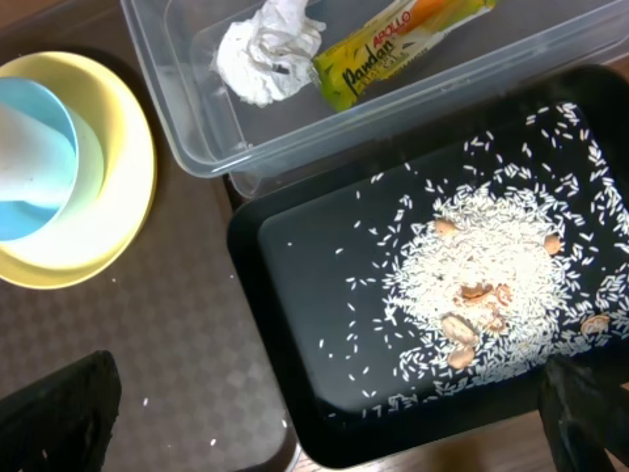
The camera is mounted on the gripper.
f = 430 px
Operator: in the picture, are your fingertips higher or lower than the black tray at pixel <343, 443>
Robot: Higher.
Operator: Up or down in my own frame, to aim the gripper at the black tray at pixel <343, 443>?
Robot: Down.
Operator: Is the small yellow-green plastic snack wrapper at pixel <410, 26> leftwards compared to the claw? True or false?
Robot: False.
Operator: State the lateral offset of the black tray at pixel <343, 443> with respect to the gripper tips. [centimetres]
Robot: 1.3 centimetres to the right.
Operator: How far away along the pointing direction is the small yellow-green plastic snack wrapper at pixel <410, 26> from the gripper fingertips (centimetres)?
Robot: 25.1 centimetres.
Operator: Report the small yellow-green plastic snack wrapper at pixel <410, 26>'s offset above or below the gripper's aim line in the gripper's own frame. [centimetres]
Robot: 8.0 centimetres up.
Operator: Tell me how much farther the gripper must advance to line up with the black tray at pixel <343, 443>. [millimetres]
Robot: 138 millimetres.
